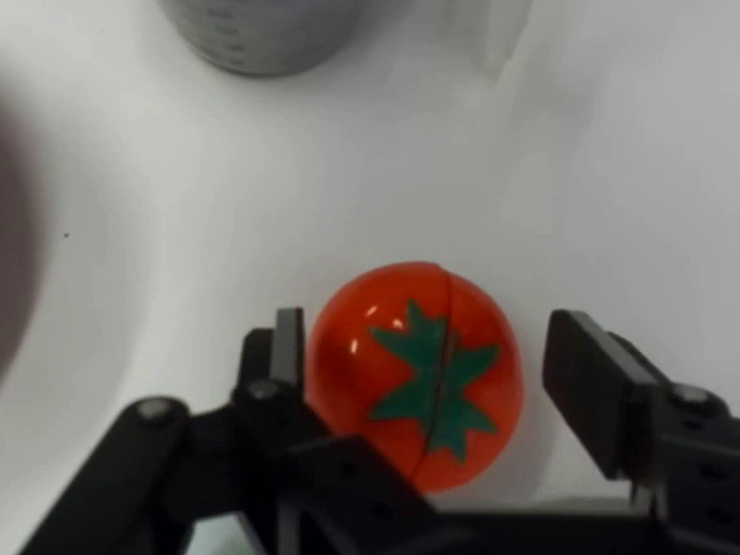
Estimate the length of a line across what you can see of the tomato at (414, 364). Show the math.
Physical span ≈ 5.8 cm
Edge pixels: (327, 303), (513, 434)
Apparent span = √((513 - 327)² + (434 - 303)²) = 228 px
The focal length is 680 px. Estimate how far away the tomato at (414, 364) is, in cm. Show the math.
Distance = focal length · physical span / apparent span = 680 · 5.8 / 228 = 17.3 cm
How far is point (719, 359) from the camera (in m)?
0.206
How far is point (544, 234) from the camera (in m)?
0.213
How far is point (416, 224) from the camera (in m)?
0.215
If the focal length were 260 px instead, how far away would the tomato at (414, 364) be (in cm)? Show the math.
Distance = focal length · physical span / apparent span = 260 · 5.8 / 228 = 6.6 cm
